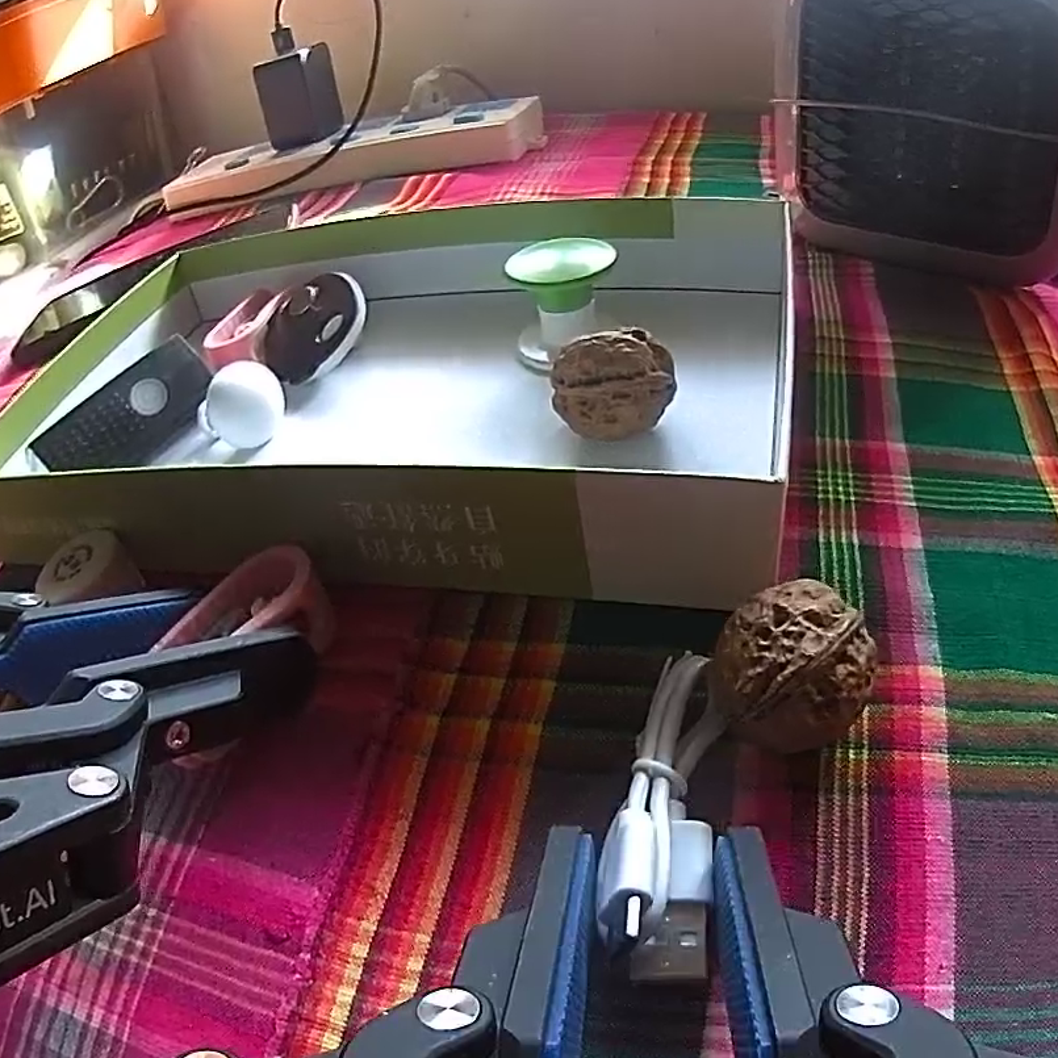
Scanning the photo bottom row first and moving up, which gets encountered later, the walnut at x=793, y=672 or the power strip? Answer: the power strip
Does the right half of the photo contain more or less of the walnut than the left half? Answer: more
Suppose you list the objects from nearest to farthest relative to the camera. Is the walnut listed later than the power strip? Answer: no
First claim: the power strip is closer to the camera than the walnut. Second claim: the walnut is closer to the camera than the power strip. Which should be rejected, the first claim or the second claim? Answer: the first claim
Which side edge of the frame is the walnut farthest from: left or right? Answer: left
